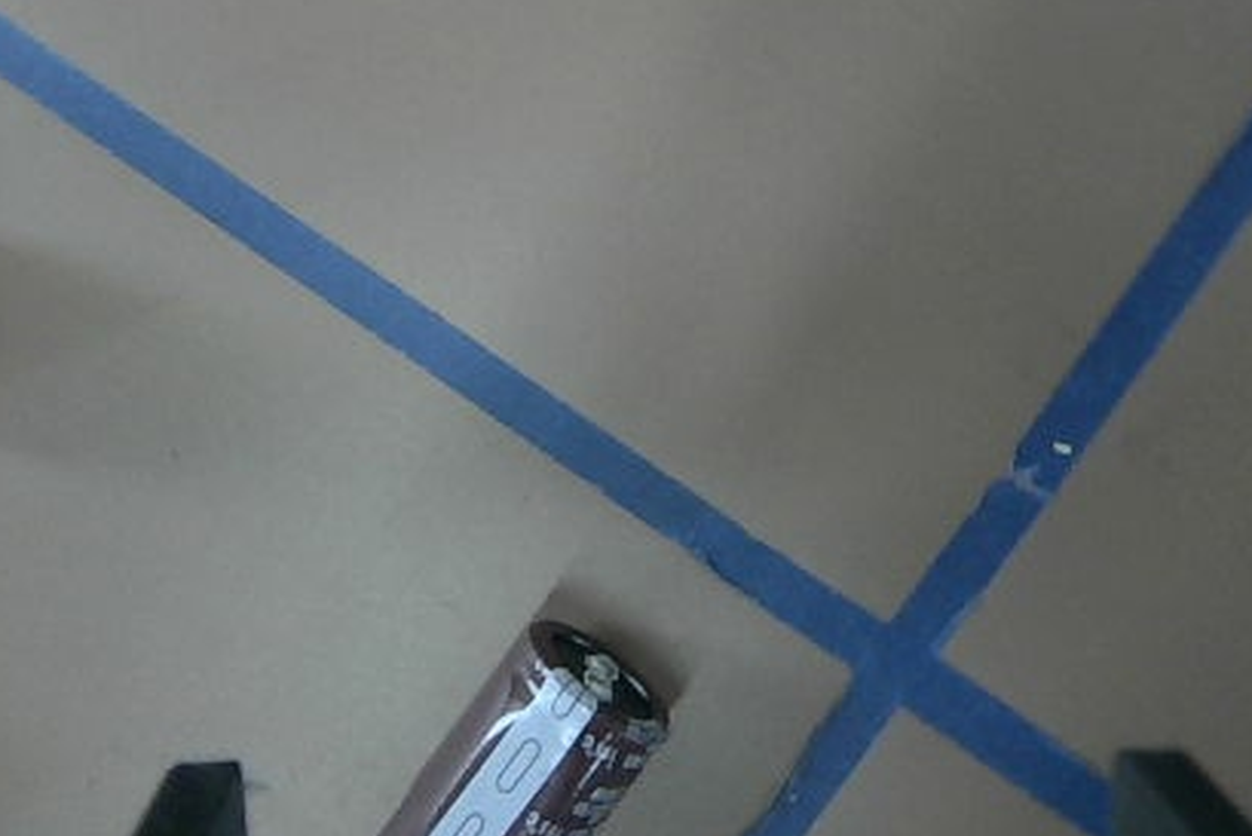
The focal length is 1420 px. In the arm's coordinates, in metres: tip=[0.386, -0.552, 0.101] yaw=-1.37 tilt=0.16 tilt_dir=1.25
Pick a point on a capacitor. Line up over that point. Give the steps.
Capacitor: pixel (564, 721)
Spot straight below the gripper: (702, 578)
Offset right in the picture ≈ -0.021 m
Offset up in the picture ≈ -0.017 m
Picture right, in the arm's axes = (cos(yaw), sin(yaw)) = (cos(-1.37), sin(-1.37)) = (0.199, -0.980)
Picture up, in the arm's axes = (-sin(yaw), cos(yaw)) = (0.980, 0.199)
Move = offset right · picture right + offset up · picture up = -0.021 · (0.199, -0.980) + (-0.017) · (0.980, 0.199) = (-0.021, 0.017) m
Goal = tip + move = (0.386, -0.552) + (-0.021, 0.017) = (0.365, -0.535) m
Length of the move = √((-0.021)² + 0.017²) = 0.027 m
Lined up before moving (within 0.02 m)? 0.027 ≥ 0.02, so no
